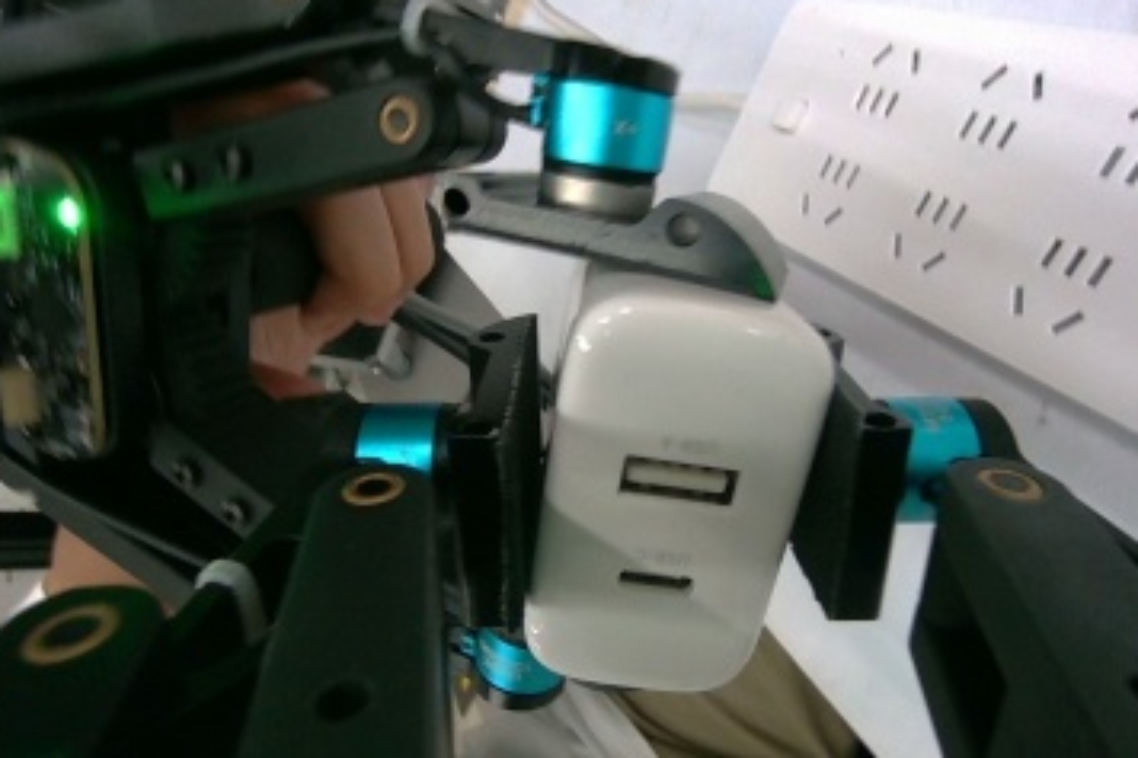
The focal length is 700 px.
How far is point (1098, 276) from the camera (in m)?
0.174
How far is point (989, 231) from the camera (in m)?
0.197
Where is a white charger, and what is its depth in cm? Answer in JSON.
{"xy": [698, 372], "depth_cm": 8.5}
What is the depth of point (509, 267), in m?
0.478
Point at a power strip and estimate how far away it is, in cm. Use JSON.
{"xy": [998, 164], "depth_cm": 19.7}
